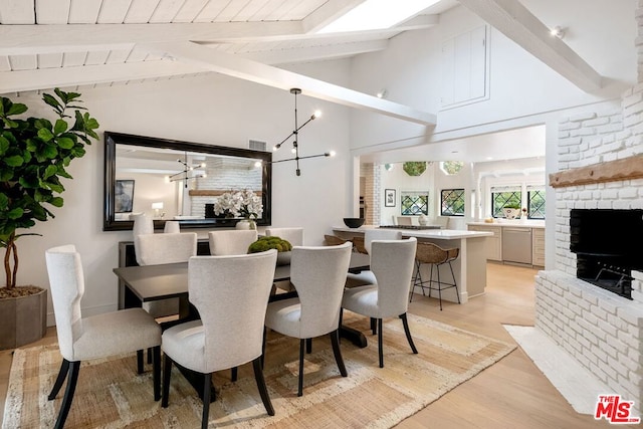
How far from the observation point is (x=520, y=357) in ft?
9.29

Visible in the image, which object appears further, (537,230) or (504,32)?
(537,230)

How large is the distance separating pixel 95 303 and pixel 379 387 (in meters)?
3.25

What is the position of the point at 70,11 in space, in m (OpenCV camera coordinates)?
(-1.45, -1.17, 2.01)

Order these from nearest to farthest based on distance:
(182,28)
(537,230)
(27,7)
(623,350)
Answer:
(27,7) → (623,350) → (182,28) → (537,230)

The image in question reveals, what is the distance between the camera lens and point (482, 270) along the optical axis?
15.8 ft

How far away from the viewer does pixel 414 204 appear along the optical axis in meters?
10.7

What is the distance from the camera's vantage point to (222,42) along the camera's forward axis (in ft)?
9.51

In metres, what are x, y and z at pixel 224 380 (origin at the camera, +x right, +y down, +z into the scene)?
(-0.67, 1.15, 2.42)

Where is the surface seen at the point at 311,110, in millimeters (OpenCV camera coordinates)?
(-156, -1711, 5707)

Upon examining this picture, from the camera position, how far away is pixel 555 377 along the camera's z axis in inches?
98.0

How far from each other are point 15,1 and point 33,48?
1.20 ft

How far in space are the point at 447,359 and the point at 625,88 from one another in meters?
2.89

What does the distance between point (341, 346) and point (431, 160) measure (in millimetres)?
5451

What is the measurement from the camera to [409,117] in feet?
14.8

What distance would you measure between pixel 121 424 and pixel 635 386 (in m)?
2.98

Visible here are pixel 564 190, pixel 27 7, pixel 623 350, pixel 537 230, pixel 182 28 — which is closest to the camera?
pixel 27 7

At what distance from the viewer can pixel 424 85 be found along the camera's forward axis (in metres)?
4.94

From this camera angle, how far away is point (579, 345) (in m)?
2.71

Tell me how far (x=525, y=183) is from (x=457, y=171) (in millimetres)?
1736

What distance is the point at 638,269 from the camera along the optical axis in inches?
94.7

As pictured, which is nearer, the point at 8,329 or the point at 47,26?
the point at 47,26

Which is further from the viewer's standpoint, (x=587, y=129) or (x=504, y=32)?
(x=587, y=129)
